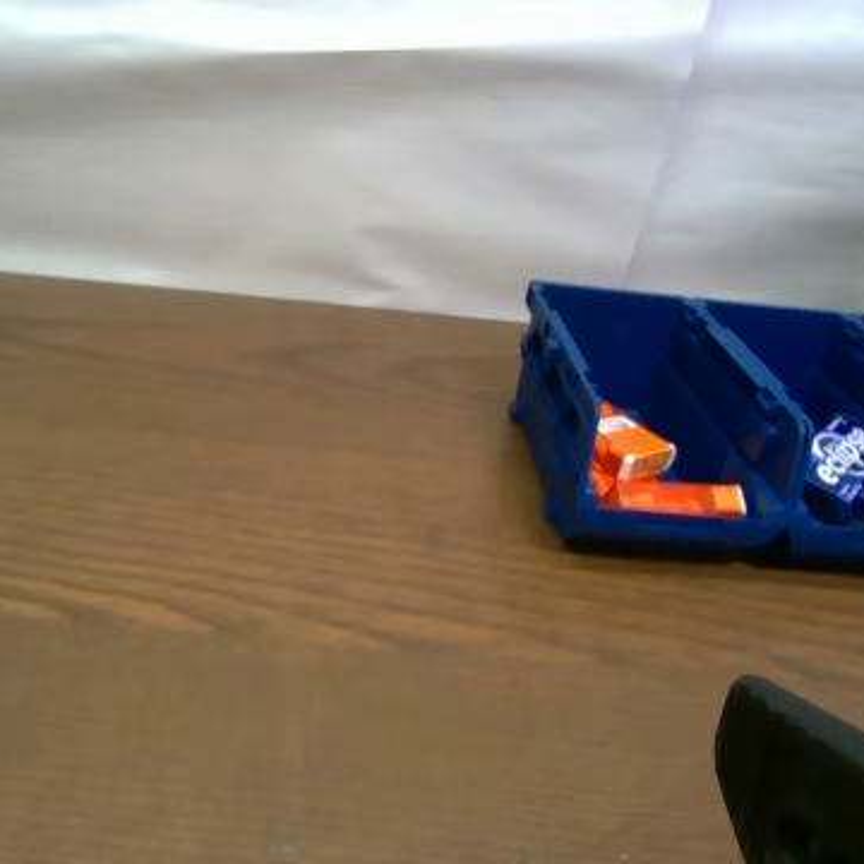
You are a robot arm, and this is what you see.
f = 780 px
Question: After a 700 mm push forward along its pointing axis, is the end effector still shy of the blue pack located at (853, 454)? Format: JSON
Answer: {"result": false}

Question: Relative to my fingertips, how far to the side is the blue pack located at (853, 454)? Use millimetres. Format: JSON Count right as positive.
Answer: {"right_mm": 246}

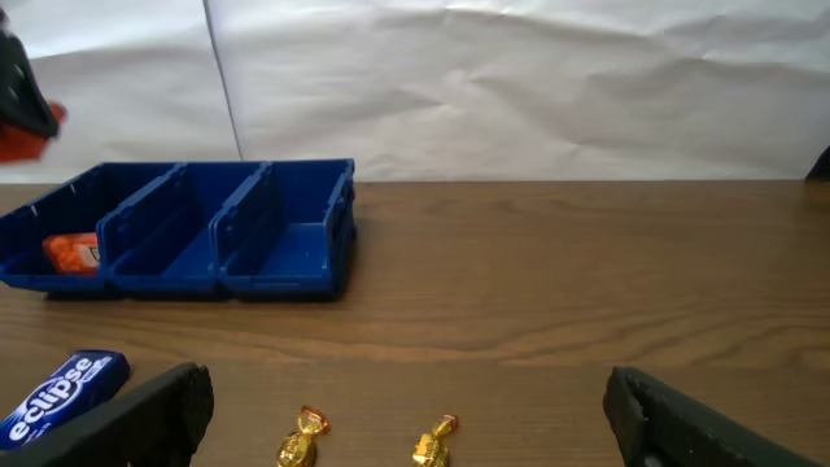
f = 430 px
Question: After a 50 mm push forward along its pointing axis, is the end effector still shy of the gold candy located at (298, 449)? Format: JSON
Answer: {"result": true}

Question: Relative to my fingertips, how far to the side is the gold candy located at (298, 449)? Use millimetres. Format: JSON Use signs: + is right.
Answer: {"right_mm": -70}

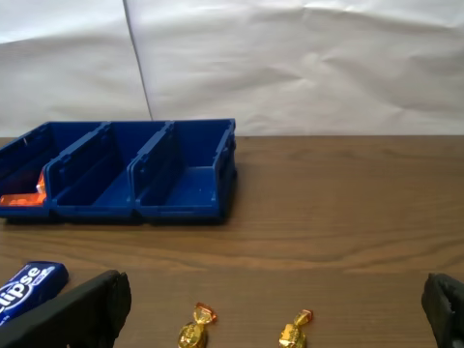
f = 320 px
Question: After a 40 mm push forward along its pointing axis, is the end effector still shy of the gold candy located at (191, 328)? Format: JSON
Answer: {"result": true}

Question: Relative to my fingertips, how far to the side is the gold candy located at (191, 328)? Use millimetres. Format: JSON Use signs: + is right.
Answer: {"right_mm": -74}

